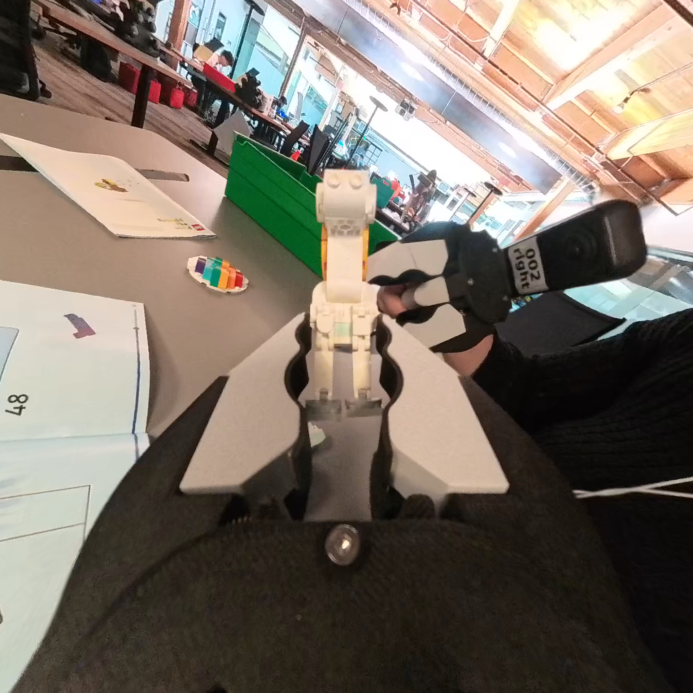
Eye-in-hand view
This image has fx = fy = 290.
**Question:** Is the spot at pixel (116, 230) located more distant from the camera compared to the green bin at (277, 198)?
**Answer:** nope

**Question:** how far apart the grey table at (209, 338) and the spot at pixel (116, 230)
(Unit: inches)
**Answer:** 6.1 inches

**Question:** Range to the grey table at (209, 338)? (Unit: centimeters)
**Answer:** 24.8 centimeters

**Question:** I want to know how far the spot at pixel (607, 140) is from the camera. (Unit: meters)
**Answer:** 4.510 meters

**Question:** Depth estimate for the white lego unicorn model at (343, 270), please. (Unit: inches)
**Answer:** 5.2 inches

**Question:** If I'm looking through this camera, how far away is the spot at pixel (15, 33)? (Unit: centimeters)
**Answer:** 126.7 centimeters

